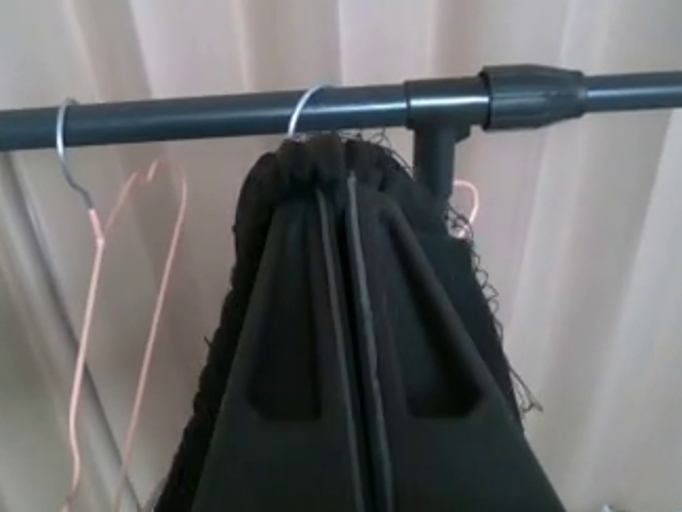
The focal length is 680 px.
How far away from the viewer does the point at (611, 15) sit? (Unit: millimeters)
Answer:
About 750 mm.
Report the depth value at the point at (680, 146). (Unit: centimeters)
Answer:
About 84.6 cm.
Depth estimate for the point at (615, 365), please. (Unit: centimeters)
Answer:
About 108.0 cm.
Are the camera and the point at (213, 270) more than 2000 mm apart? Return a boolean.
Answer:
False
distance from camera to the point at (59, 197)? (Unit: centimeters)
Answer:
About 81.4 cm.
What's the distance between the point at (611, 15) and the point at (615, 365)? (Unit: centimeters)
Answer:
About 55.3 cm.
